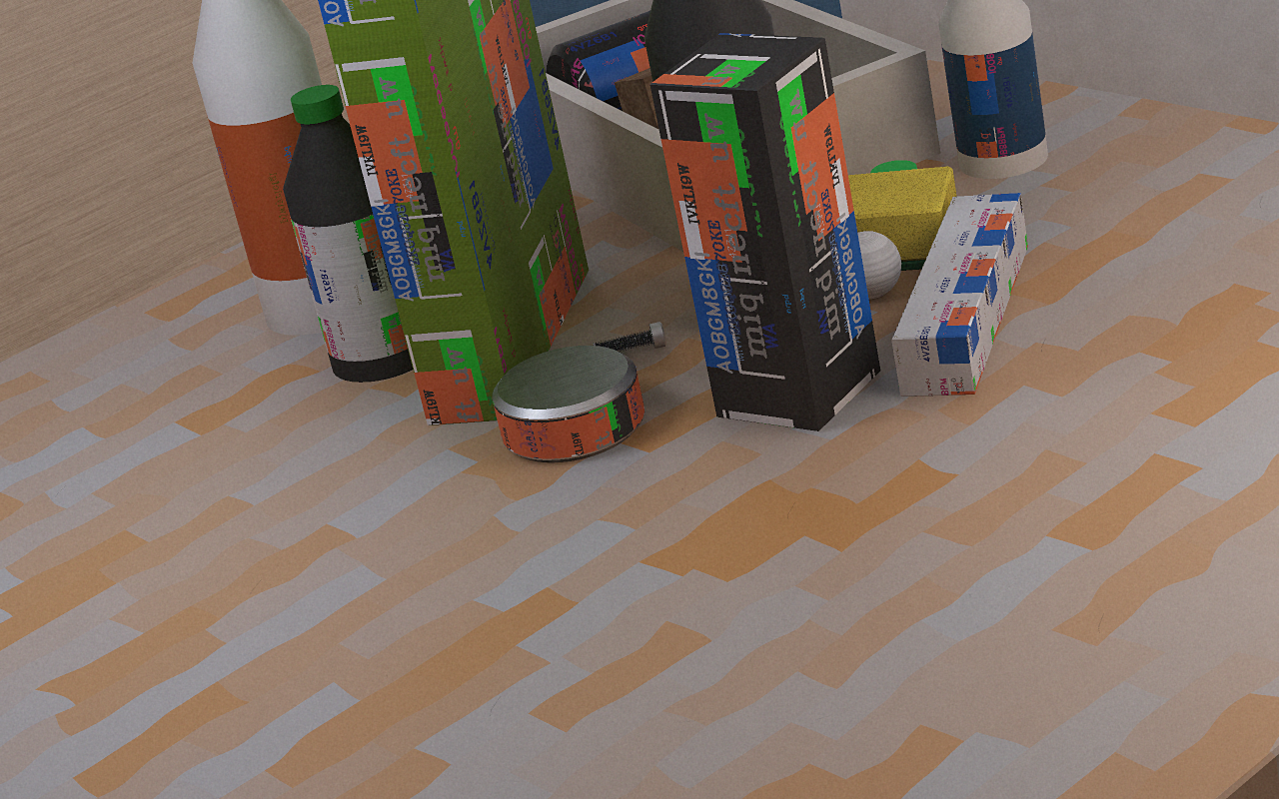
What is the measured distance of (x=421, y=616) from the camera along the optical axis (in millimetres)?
1393

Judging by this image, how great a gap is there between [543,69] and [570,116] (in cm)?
15.3

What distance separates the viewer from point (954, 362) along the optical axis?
1.485 metres

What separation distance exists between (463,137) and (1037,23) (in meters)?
0.743

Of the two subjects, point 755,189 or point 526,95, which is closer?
point 755,189

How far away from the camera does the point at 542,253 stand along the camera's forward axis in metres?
1.647

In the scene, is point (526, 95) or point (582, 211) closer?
point (526, 95)

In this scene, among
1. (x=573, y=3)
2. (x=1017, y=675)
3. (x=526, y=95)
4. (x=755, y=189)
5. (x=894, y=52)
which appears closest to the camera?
(x=1017, y=675)

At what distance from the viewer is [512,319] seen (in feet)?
5.185

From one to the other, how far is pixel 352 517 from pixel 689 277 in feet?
0.771

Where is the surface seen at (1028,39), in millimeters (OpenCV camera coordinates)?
(252, -234, 1720)

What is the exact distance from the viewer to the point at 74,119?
492.3 cm

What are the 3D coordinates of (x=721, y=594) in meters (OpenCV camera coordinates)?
(0.042, 0.100, 1.355)

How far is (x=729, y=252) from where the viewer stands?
146.0 centimetres

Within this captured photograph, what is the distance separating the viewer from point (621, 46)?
1.905 m

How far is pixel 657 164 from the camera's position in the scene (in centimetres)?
172.4

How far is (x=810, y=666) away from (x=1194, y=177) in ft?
1.846

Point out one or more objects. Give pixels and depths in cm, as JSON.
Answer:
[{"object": "bolt", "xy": [638, 339], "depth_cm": 161.6}, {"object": "can", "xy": [569, 403], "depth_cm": 150.0}]
